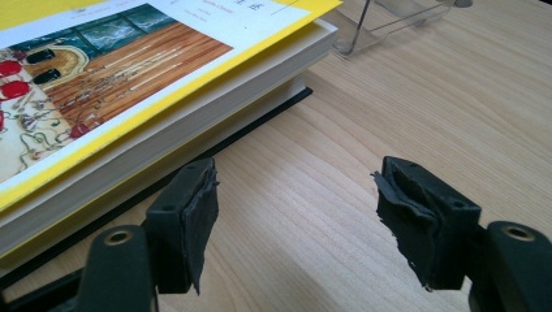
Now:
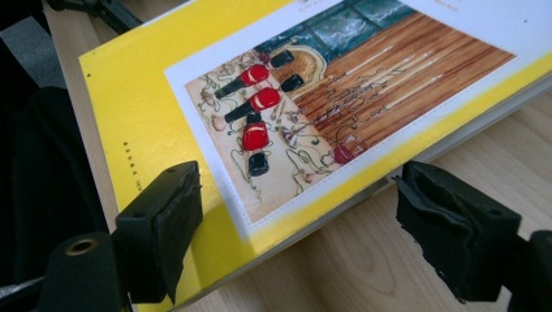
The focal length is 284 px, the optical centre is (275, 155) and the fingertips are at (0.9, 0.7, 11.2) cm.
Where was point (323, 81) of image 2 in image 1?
[81, 73]
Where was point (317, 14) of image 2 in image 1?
[89, 22]
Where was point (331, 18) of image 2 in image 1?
[102, 25]
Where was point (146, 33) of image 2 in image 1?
out of view
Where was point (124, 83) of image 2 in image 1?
out of view
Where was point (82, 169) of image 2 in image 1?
out of view
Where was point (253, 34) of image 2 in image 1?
[13, 35]
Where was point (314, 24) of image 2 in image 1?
[84, 29]
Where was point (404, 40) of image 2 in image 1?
[161, 41]
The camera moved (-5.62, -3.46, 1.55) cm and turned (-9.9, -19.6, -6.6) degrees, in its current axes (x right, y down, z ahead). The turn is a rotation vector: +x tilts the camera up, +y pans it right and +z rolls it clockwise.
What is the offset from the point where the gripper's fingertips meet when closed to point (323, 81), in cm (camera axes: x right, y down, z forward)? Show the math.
Match in image 1: (81, 73)
Lens distortion: small
Corrected for the turn = (81, 73) rotated by (9.9, 19.6, 6.6) degrees = (204, 18)
Shift in x = 204 - 323 = -119 px
Pixels from centre = 204 - 275 = -71 px
Depth = (focal length * move right - pixels from centre * move ahead) / shift = (284 * (-5.62) - (-71) * 1.55) / (-119) = (-1596.08 - (-110.05)) / (-119) = -1486.03 / (-119) = 12.5 cm
Right of the camera = (x - centre x) * depth / focal length = (323 - 275) * 12.5 / 284 = 2.1 cm
Down from the camera = (y - centre y) * depth / focal length = (81 - 155) * 12.5 / 284 = -3.3 cm
Offset = (right, down, depth) - fingertips = (2.1, -3.3, 12.5) - (0.9, 0.7, 11.2) = (1.2, -4.0, 1.3) cm
Would the fingertips close on that exact spot? no
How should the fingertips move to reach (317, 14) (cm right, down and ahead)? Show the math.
Match in image 1: (89, 22)
Lens distortion: small
Corrected for the turn = (89, 22) rotated by (9.9, 19.6, 6.6) degrees = (213, -34)
Shift in x = 213 - 317 = -104 px
Pixels from centre = 213 - 275 = -62 px
Depth = (focal length * move right - pixels from centre * move ahead) / shift = (284 * (-5.62) - (-62) * 1.55) / (-104) = (-1596.08 - (-96.1)) / (-104) = -1499.98 / (-104) = 14.4 cm
Right of the camera = (x - centre x) * depth / focal length = (317 - 275) * 14.4 / 284 = 2.1 cm
Down from the camera = (y - centre y) * depth / focal length = (14 - 155) * 14.4 / 284 = -7.1 cm
Offset = (right, down, depth) - fingertips = (2.1, -7.1, 14.4) - (0.9, 0.7, 11.2) = (1.2, -7.8, 3.2) cm
Would the fingertips close on that exact spot? no
